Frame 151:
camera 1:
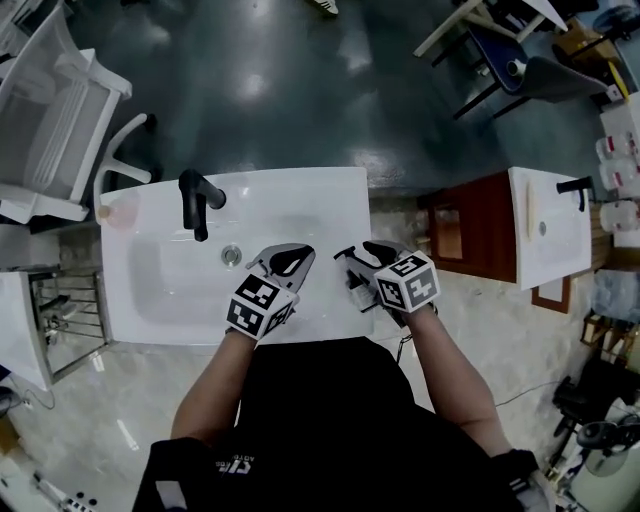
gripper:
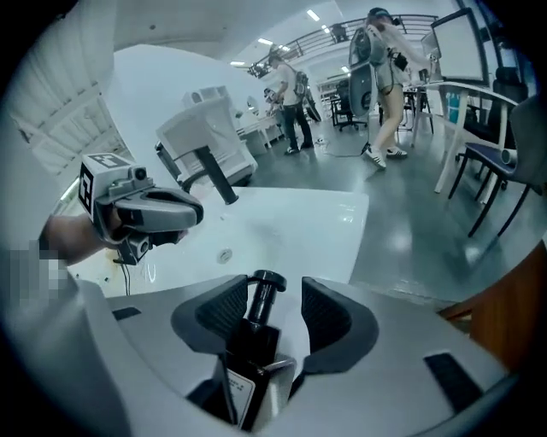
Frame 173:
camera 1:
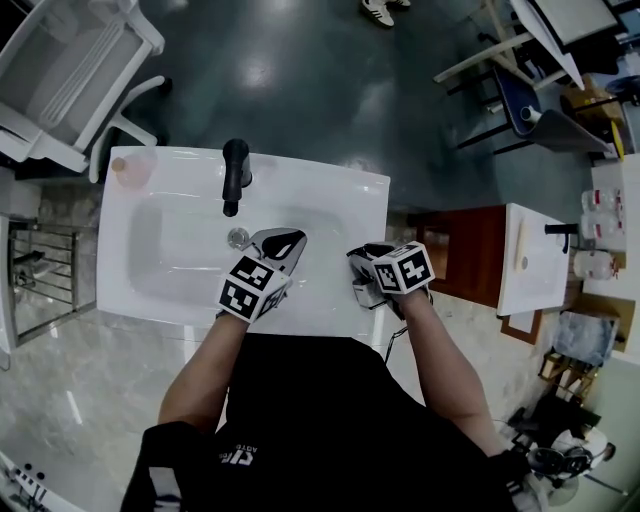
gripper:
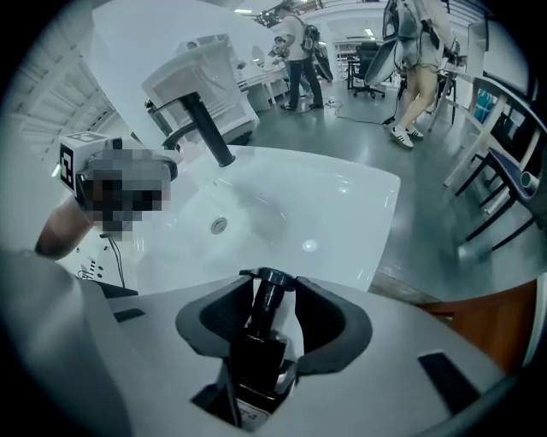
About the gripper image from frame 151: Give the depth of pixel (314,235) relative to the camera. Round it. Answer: 19 centimeters.
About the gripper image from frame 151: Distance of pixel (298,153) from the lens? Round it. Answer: 209 centimeters.
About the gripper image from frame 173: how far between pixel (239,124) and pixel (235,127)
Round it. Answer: 3 centimeters.
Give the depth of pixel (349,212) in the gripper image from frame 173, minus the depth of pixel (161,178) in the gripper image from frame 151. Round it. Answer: -120 centimeters.
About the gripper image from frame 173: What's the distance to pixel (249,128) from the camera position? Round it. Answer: 71 centimeters.
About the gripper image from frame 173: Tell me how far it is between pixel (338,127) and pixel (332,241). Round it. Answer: 161 centimeters.
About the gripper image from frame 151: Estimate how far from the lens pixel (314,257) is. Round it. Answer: 17 centimeters.
